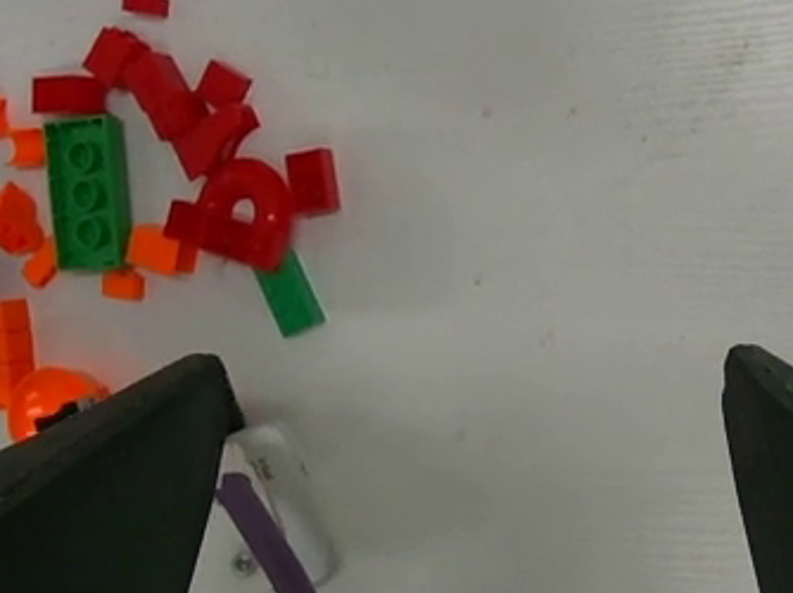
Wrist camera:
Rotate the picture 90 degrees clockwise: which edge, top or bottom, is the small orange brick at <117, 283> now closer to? Top
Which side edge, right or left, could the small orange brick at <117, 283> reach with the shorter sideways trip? Left
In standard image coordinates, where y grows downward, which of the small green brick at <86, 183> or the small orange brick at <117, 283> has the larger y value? The small orange brick
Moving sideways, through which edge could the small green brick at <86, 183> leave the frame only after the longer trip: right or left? Right
